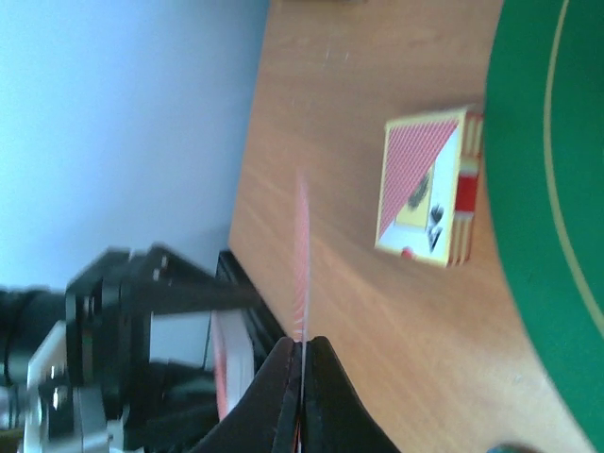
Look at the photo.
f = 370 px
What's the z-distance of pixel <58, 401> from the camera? Along the camera's viewing axis, pixel <58, 401> is 161mm out.
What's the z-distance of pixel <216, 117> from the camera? Along the camera's viewing axis, pixel <216, 117> is 569mm out.
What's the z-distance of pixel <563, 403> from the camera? Along the camera's viewing axis, pixel <563, 403> is 182mm out.
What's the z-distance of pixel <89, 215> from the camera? Along the camera's viewing axis, pixel <89, 215> is 557mm out.
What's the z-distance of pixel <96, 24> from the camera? Along the camera's viewing axis, pixel <96, 24> is 456mm out.
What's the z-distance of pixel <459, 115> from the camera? Along the camera's viewing axis, pixel <459, 115> is 214mm out.
